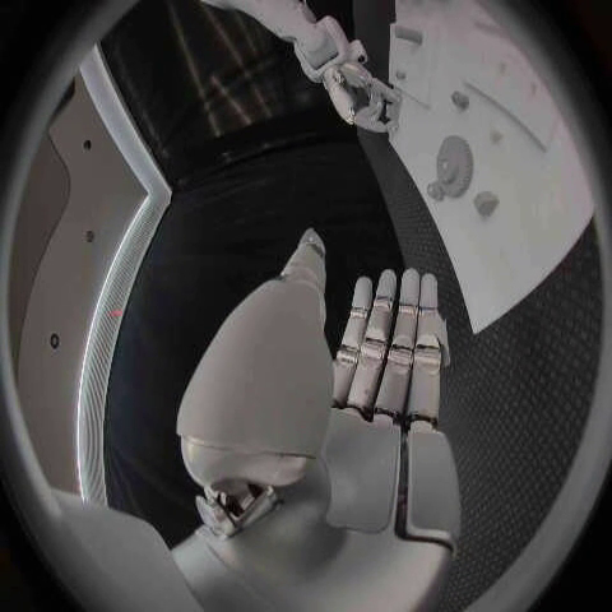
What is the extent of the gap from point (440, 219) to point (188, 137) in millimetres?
2031

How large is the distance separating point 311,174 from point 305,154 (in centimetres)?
29.0

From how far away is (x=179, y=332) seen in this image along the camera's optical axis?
2.542 ft

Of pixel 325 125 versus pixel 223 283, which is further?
pixel 325 125

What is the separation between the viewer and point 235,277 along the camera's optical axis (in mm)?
845

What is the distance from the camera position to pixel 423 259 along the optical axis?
0.281 meters

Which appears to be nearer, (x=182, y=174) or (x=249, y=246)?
(x=249, y=246)

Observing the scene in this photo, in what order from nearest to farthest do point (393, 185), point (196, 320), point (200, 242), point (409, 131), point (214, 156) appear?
point (409, 131) → point (393, 185) → point (196, 320) → point (200, 242) → point (214, 156)

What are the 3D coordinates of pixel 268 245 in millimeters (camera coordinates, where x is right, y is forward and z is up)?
(-210, 894, 259)

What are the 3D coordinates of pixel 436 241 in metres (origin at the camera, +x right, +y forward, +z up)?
(0.208, 0.228, 0.083)

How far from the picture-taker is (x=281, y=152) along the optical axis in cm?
132.8

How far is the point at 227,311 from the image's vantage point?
0.773 meters

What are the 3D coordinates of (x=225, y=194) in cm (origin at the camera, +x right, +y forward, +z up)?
(-67.4, 121.2, 72.8)

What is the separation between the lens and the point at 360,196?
94.0cm

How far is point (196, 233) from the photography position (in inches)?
42.18

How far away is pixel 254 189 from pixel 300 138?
2.069 feet

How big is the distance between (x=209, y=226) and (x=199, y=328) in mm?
647

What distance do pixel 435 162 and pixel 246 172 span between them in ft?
4.987

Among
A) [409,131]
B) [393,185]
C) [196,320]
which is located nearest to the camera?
[409,131]

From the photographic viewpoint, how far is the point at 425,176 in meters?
0.219

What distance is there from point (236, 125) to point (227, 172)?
0.372m

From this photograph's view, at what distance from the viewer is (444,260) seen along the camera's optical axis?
0.700 ft
